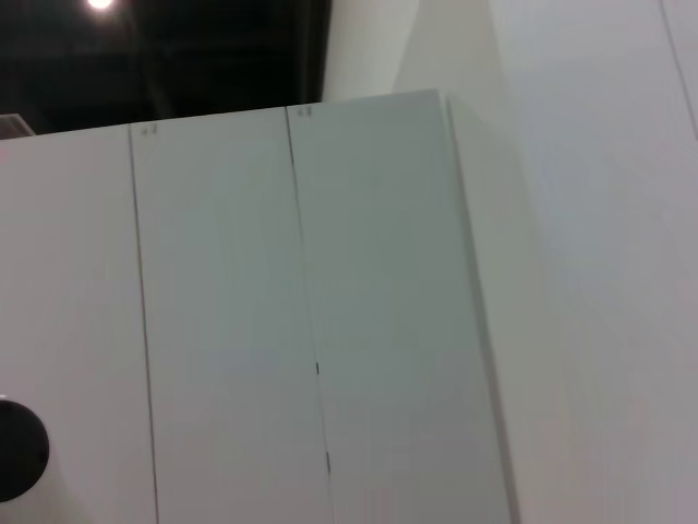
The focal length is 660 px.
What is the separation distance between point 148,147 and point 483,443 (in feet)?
2.92

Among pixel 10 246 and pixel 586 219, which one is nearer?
pixel 586 219

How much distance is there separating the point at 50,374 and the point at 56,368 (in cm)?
1.7

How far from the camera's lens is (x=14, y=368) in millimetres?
1329

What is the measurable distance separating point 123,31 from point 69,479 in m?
4.04

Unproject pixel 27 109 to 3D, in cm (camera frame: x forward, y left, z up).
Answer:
(502.1, 247.3, 116.4)

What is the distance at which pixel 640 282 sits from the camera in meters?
0.70

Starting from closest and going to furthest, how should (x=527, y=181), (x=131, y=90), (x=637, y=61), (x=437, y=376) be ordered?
1. (x=637, y=61)
2. (x=527, y=181)
3. (x=437, y=376)
4. (x=131, y=90)

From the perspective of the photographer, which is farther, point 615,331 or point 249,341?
point 249,341

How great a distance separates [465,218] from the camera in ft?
4.24

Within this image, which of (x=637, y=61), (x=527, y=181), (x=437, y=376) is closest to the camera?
(x=637, y=61)

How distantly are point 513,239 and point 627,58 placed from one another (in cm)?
38.8

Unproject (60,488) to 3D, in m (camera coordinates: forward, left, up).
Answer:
(1.300, 0.577, -0.437)

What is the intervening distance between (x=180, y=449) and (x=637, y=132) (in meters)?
1.01

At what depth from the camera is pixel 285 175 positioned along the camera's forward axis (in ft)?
4.39

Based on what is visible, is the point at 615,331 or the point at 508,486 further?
the point at 508,486

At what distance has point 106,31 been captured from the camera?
4605 mm

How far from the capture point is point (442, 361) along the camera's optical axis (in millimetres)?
1271

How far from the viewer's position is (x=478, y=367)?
1.26 metres

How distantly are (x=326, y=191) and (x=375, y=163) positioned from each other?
114 mm

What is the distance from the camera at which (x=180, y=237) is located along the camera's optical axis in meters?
1.34

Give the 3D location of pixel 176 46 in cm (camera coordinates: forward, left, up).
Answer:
(477.0, 129.1, 156.1)

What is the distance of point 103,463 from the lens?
1.30 metres
